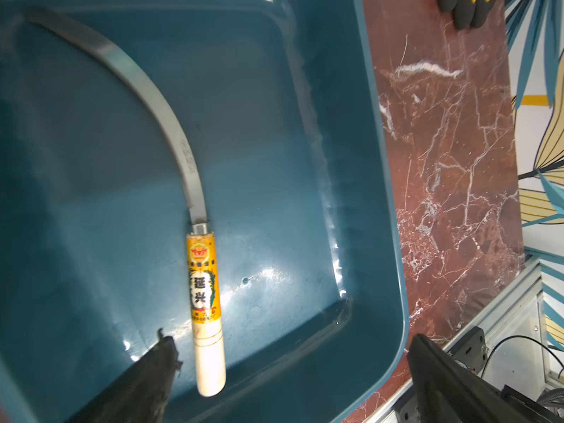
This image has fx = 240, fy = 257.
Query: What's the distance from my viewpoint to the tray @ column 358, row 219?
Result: Maybe 23.0 centimeters.
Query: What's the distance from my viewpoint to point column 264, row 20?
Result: Maybe 20.8 centimeters.
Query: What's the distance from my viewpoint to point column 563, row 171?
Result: Maybe 38.1 centimeters.
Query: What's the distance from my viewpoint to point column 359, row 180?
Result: Maybe 21.6 centimeters.
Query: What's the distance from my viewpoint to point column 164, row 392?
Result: Maybe 8.9 centimeters.
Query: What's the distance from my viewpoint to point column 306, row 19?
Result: Maybe 20.5 centimeters.
